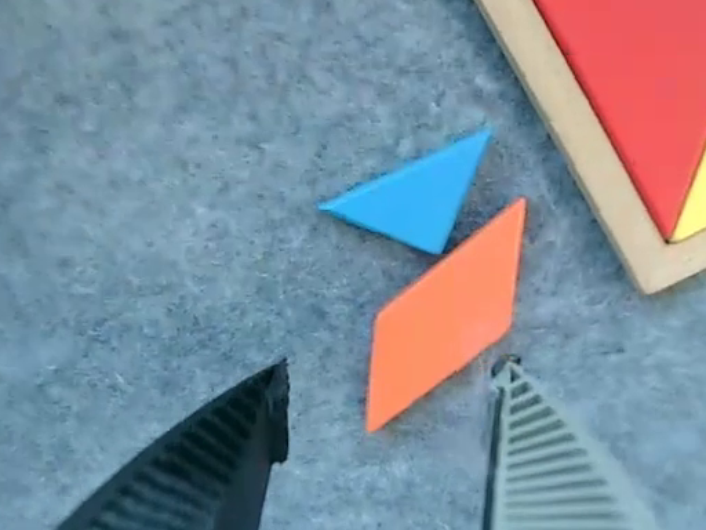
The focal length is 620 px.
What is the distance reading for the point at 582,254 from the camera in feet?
0.54

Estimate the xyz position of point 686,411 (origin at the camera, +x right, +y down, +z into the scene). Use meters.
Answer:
(0.089, 0.039, 0.170)

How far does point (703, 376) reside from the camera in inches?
6.61

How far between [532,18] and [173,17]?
0.09m

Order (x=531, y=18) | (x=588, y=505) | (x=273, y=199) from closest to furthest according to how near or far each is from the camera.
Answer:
(x=588, y=505) → (x=531, y=18) → (x=273, y=199)

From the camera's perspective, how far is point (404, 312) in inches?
6.43

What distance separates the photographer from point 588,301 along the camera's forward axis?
0.549 ft

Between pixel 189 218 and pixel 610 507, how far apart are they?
5.09 inches

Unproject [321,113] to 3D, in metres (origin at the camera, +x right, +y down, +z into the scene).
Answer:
(-0.008, -0.040, 0.166)

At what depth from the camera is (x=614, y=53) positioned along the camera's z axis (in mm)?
148

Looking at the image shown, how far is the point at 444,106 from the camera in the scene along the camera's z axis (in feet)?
0.53

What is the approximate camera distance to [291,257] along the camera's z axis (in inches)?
6.83

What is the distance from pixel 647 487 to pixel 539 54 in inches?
4.71

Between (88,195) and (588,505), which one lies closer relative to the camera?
(588,505)

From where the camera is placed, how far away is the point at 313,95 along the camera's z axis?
16.6 centimetres

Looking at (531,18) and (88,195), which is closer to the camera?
(531,18)

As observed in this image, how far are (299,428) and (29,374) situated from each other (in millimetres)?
86

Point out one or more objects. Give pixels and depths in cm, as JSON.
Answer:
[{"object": "carpet", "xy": [91, 152], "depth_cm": 17.5}]
